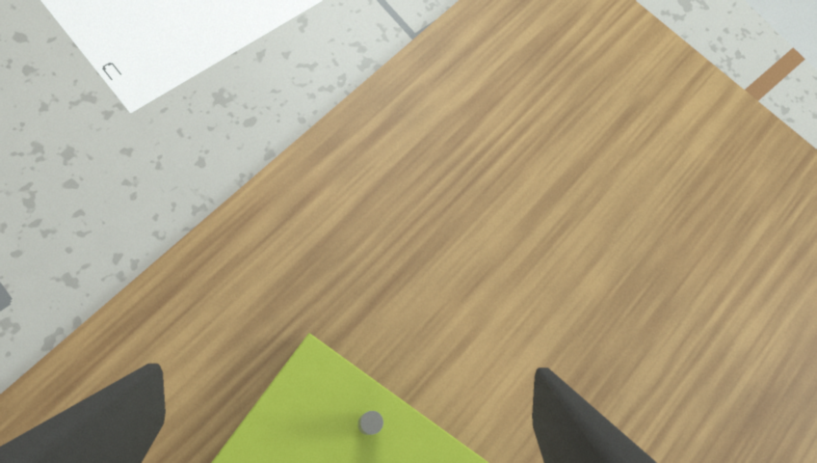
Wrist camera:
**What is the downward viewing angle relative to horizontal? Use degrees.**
70°

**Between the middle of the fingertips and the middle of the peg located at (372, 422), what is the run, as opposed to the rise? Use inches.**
0.4 inches

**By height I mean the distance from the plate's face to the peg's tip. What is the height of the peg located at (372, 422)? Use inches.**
0.5 inches

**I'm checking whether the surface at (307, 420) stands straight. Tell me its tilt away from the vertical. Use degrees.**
90°

